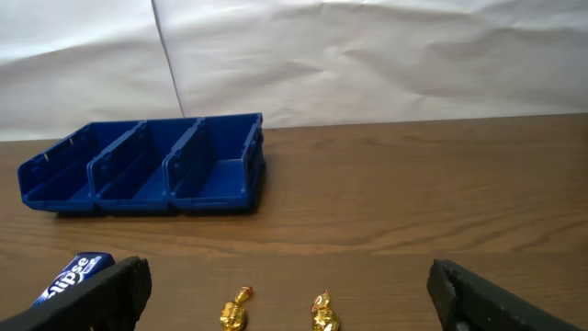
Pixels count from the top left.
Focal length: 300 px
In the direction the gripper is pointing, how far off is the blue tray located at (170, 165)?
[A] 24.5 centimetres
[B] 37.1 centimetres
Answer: [A] 24.5 centimetres
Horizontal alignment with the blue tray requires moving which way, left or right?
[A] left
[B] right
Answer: [A] left
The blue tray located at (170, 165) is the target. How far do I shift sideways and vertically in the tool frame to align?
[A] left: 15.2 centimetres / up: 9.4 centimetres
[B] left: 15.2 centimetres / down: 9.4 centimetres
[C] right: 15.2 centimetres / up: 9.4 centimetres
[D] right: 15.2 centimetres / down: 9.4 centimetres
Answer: [B] left: 15.2 centimetres / down: 9.4 centimetres
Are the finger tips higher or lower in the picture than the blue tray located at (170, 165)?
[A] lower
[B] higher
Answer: [A] lower
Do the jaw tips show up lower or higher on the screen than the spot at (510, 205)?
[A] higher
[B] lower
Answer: [B] lower
